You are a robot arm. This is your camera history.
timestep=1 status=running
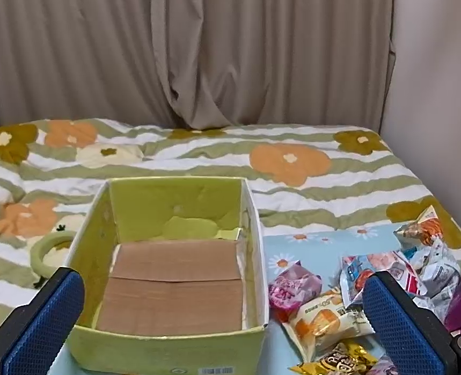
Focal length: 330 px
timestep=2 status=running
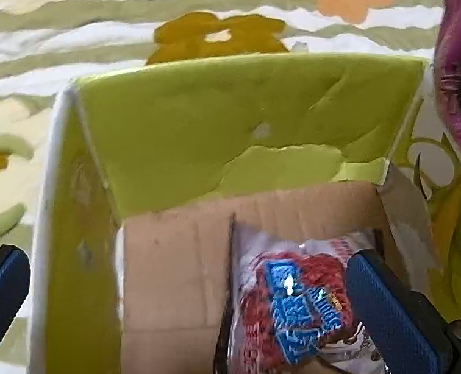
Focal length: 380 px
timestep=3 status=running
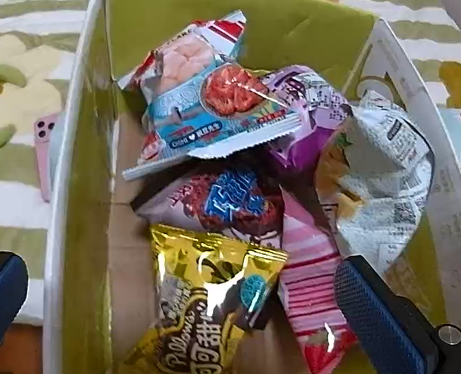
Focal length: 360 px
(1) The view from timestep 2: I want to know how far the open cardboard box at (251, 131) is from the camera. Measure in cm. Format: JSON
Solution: {"result_cm": 25.6}
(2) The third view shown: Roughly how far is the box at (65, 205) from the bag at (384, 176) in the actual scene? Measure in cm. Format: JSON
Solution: {"result_cm": 16.6}
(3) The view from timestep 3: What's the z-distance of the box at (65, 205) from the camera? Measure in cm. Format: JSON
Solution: {"result_cm": 15.9}
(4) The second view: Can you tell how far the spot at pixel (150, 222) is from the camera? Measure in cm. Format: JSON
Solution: {"result_cm": 27.9}
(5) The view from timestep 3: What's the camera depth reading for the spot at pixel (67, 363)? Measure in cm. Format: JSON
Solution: {"result_cm": 13.8}
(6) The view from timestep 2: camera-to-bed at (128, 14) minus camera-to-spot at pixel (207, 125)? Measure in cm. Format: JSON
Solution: {"result_cm": 44.0}
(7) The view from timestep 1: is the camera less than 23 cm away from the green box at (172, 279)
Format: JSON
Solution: {"result": false}
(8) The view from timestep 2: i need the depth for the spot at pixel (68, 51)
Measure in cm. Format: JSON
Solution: {"result_cm": 64.0}
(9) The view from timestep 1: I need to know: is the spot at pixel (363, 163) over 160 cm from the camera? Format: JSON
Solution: {"result": false}
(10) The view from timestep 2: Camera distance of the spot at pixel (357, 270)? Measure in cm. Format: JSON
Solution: {"result_cm": 10.8}
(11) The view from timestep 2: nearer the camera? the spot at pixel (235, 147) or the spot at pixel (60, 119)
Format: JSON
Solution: {"result": "spot at pixel (60, 119)"}
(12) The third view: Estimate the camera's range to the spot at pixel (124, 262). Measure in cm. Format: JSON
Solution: {"result_cm": 25.8}
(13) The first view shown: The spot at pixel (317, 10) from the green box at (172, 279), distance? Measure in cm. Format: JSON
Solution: {"result_cm": 135.5}
